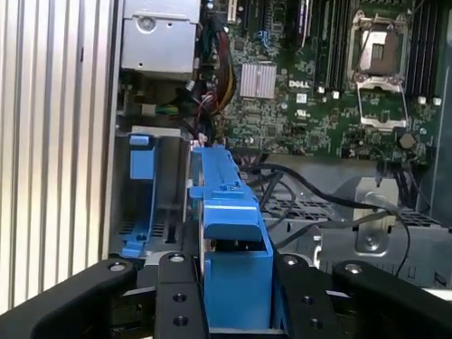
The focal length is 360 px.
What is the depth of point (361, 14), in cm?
46.9
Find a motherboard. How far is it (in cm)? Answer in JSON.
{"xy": [334, 22], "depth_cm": 46.7}
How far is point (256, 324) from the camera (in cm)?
11.1
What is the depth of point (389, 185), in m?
0.40
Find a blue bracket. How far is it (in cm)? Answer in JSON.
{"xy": [143, 145], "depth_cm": 32.8}
